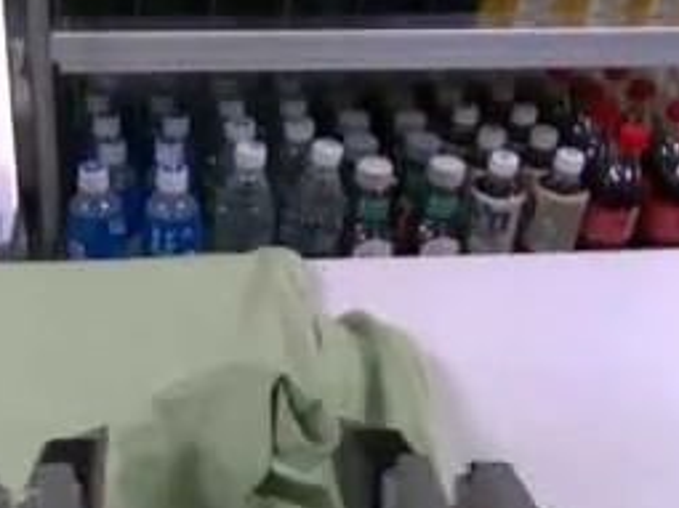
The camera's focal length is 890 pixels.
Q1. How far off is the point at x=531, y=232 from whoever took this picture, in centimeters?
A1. 101.8 centimeters.

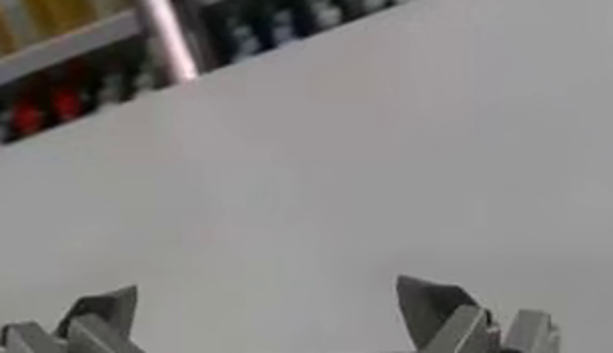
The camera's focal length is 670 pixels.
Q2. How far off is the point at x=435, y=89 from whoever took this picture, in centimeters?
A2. 46.3 centimeters.

